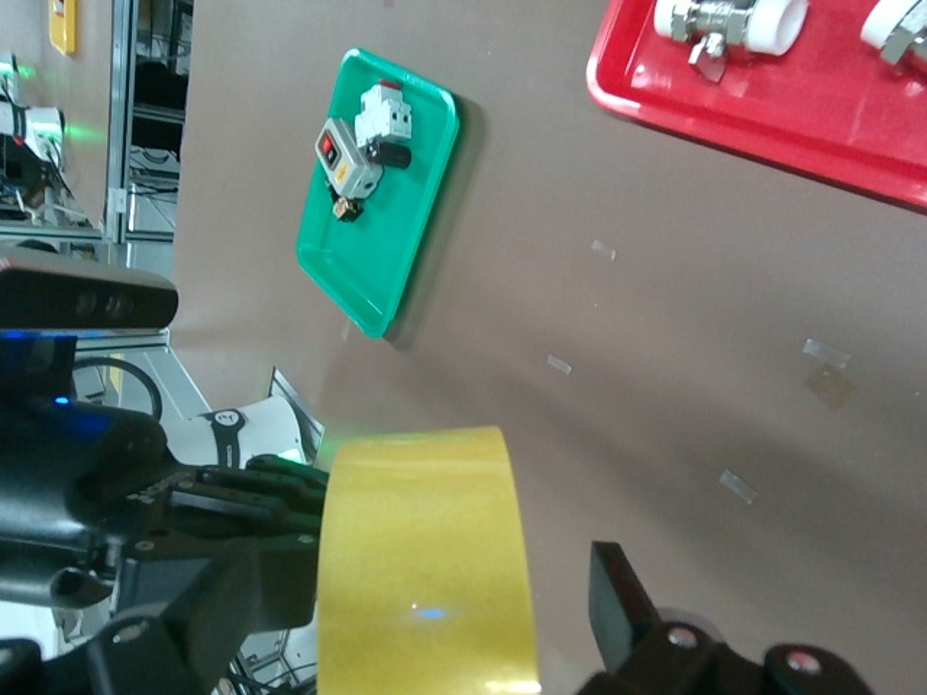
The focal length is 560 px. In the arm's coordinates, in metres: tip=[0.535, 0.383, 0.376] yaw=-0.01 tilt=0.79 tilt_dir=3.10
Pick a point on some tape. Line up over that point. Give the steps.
Tape: pixel (732, 481)
Where the gripper would land: (430, 553)
Error right in the picture ≈ -0.047 m (as if seen from straight overhead; perspective puts the point's pixel right of the landing spot)
Error up in the picture ≈ -0.085 m (as if seen from straight overhead; perspective puts the point's pixel above the landing spot)
Picture right, in the arm's axes = (cos(yaw), sin(yaw)) = (cos(-0.01), sin(-0.01)) = (1.000, -0.010)
Picture up, in the arm's axes = (-sin(yaw), cos(yaw)) = (0.010, 1.000)
Move = error right · picture right + error up · picture up = -0.047 · (1.000, -0.010) + (-0.085) · (0.010, 1.000) = (-0.048, -0.085) m
Target = tip + move = (0.535, 0.383) + (-0.048, -0.085) = (0.487, 0.298) m
Distance to move = √((-0.048)² + (-0.085)²) = 0.098 m
Lined up already (within 0.02 m)? 0.098 ≥ 0.02, so no
